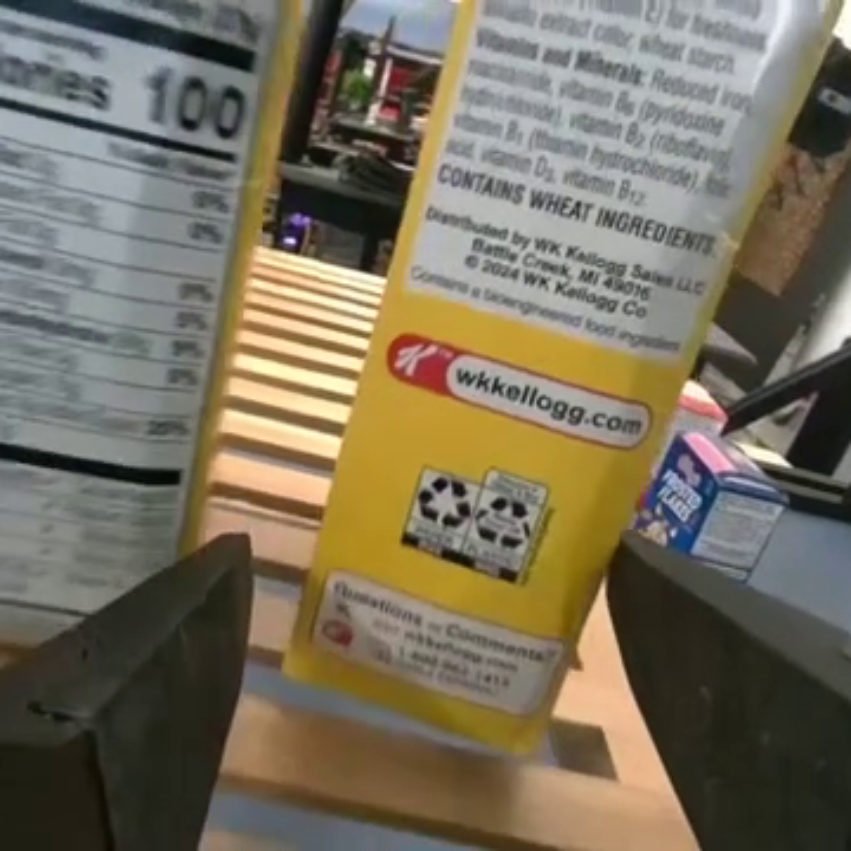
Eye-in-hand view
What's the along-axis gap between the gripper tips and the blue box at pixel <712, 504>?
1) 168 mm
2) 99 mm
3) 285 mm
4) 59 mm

3)

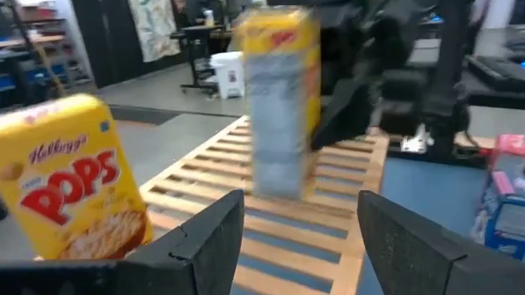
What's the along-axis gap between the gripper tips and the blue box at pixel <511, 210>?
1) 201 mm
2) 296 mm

1)

